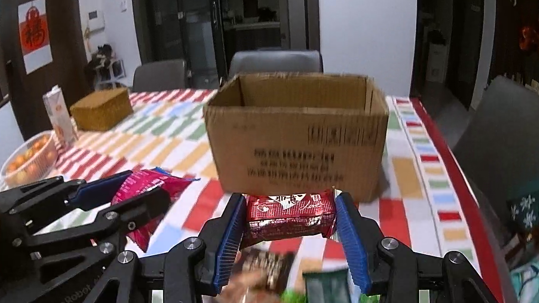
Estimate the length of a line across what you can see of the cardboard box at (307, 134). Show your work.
Actual size ≈ 22.5 cm
Edges: (206, 128), (385, 140)
Size in pixels = √((385 - 206)² + (140 - 128)²) = 179 px
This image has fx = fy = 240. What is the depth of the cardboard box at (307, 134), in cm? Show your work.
Depth = focal length × actual size / size in pixels = 240 × 22.5 / 179 = 30.2 cm
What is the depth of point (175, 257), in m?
0.064
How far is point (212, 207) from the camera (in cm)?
33.7
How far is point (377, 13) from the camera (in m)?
1.193
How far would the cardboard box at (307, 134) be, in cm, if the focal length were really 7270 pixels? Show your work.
Depth = focal length × actual size / size in pixels = 7270 × 22.5 / 179 = 913.8 cm
